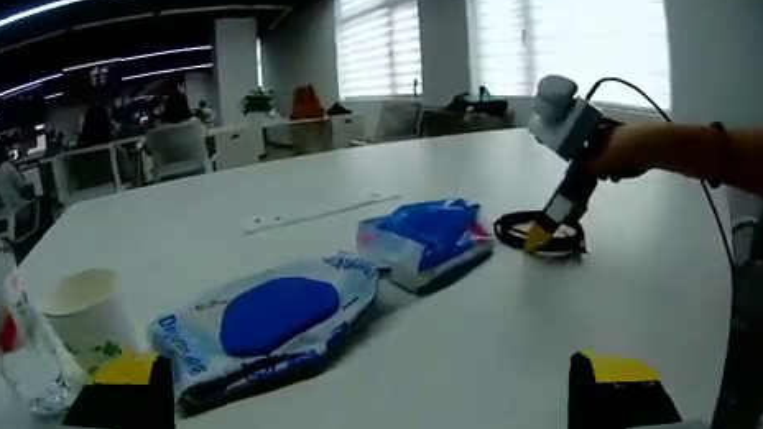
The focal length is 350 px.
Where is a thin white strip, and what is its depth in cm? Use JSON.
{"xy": [319, 212], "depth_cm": 58.6}
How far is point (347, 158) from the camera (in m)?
1.10
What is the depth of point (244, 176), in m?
0.93
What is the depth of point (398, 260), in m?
0.34
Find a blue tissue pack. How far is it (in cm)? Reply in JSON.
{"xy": [431, 234], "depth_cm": 35.0}
